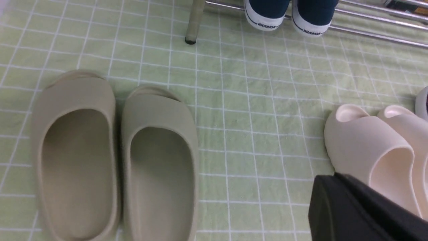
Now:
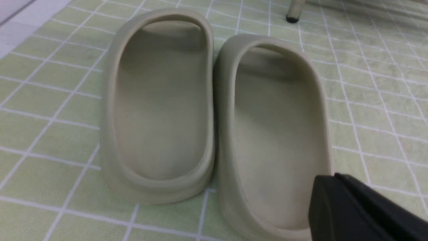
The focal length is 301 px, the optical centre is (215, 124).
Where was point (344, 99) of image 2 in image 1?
[222, 128]
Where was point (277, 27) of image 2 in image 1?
[176, 52]
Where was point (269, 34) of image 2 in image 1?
[169, 64]
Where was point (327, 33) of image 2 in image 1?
[219, 52]
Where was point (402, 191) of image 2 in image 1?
[248, 202]
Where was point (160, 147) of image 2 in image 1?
[81, 210]
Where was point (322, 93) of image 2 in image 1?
[191, 153]
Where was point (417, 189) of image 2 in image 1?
[258, 198]
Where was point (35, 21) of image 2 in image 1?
out of view
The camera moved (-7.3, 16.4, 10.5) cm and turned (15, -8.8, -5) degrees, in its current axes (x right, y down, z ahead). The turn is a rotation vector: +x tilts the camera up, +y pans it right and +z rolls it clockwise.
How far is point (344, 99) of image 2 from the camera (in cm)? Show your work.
In image 1: (222, 128)
Lens distortion: small
Corrected for the turn = (222, 128) rotated by (-15, 8.8, 5) degrees = (266, 212)
Shift in y = 212 - 99 = 113 px
Pixels from centre = 212 - 124 = 88 px
Depth = (focal length * move down - pixels from centre * move ahead) / shift = (301 * 16.4 - 88 * 10.5) / 113 = (4936.4 - 924) / 113 = 4012.4 / 113 = 35.5 cm
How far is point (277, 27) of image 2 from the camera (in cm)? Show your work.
In image 1: (176, 52)
Lens distortion: small
Corrected for the turn = (176, 52) rotated by (-15, 8.8, 5) degrees = (226, 131)
Shift in y = 131 - 27 = 104 px
Pixels from centre = 131 - 124 = 7 px
Depth = (focal length * move down - pixels from centre * move ahead) / shift = (301 * 16.4 - 7 * 10.5) / 104 = (4936.4 - 73.5) / 104 = 4862.9 / 104 = 46.8 cm
